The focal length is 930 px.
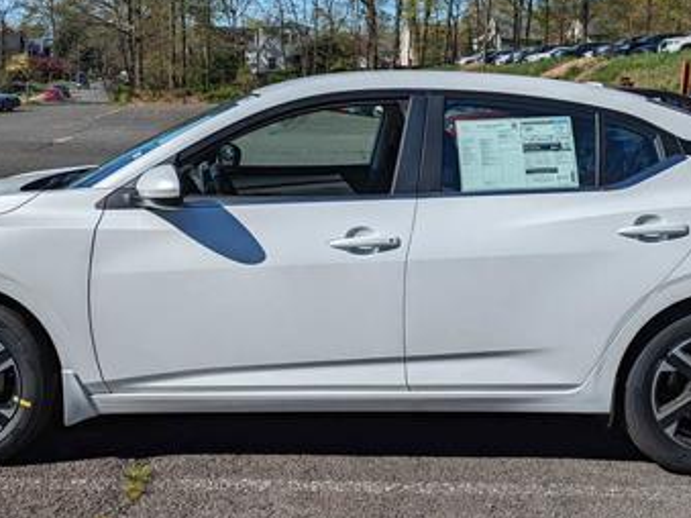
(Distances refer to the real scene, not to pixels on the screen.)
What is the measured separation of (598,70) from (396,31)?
25505 mm

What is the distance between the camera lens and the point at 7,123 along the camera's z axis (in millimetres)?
35261

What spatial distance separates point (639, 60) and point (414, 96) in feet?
131

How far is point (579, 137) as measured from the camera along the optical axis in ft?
12.3

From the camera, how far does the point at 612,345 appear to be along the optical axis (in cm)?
363

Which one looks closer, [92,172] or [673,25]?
[92,172]

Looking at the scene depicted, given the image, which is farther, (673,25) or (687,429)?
(673,25)

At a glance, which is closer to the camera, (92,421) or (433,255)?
(433,255)

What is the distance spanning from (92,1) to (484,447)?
64.2 m

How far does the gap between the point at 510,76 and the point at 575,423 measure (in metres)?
1.67

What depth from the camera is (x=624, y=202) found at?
3623 millimetres

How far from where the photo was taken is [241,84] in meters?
65.7

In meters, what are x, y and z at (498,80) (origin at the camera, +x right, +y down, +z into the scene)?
(0.64, -0.74, 3.85)

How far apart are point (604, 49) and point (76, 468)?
57636 millimetres

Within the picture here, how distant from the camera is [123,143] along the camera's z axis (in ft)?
82.1

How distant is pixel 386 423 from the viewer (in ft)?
14.3

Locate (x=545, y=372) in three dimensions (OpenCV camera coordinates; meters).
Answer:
(0.78, 0.44, 3.65)

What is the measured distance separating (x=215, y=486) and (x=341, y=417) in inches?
38.4

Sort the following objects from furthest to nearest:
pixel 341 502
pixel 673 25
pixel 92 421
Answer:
1. pixel 673 25
2. pixel 92 421
3. pixel 341 502

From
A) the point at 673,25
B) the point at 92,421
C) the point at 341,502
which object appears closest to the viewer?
the point at 341,502

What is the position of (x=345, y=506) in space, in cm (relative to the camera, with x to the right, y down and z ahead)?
(0, 92, 348)

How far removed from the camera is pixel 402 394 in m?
3.66

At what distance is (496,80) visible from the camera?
3.86 metres
